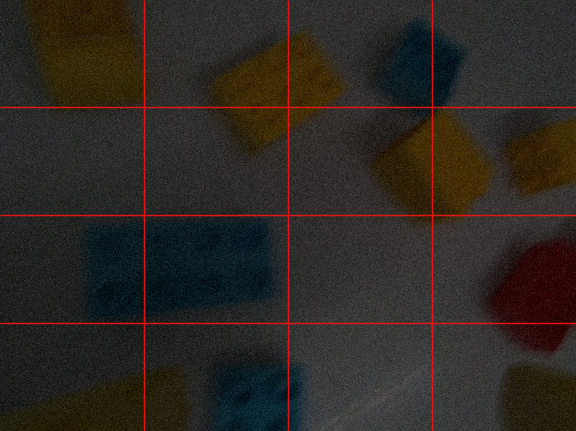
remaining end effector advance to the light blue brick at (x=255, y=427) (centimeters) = 4.0
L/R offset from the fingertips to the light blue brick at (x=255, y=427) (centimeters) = left 3.0
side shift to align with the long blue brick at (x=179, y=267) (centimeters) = left 5.7
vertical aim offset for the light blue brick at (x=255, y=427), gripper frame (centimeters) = down 6.0
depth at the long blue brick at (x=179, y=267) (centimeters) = 15.3
